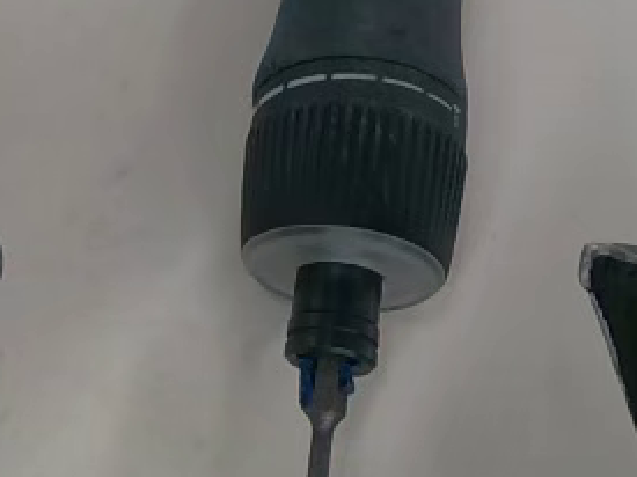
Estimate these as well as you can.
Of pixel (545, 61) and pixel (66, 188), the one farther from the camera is pixel (545, 61).
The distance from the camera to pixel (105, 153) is 15.8 cm.
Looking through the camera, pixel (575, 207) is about 16.8 cm away.
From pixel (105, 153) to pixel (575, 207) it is 8.4 cm.
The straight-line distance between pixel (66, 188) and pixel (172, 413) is 4.2 cm.
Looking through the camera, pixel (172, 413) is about 14.2 cm away.
